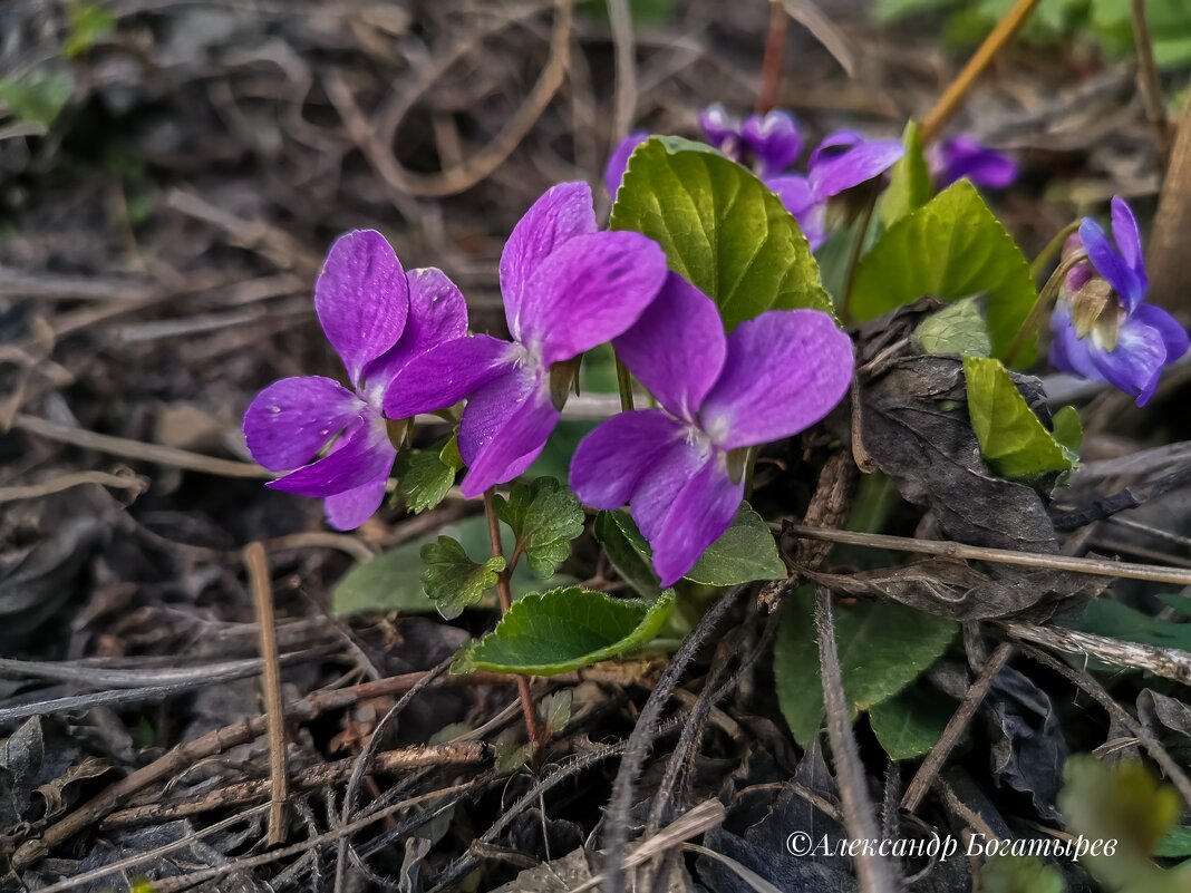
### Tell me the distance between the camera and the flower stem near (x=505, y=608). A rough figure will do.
96 millimeters

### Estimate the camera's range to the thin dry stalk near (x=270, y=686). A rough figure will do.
103 millimeters

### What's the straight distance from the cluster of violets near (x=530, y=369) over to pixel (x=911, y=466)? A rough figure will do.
30 millimeters

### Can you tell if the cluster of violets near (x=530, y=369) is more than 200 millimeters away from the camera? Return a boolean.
false

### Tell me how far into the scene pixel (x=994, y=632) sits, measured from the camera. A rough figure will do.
96 millimeters

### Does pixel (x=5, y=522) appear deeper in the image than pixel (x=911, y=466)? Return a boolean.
true

